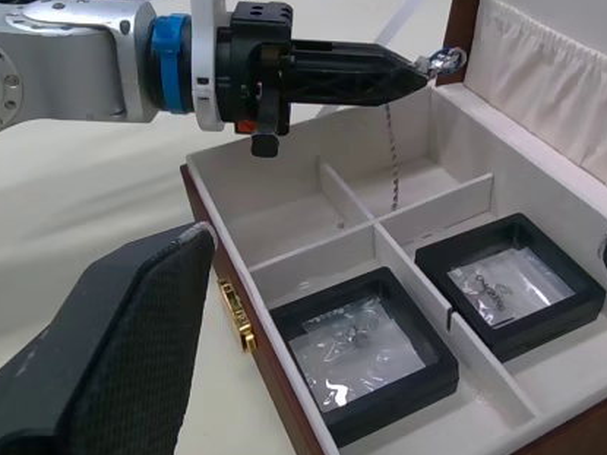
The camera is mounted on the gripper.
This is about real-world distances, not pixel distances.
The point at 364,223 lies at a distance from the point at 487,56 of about 13 centimeters.
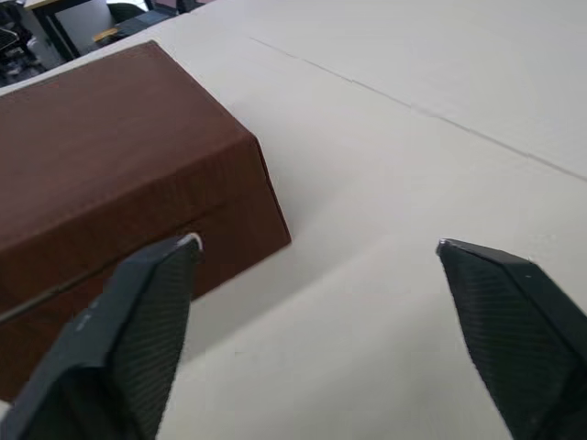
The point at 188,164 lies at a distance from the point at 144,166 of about 2 centimeters.
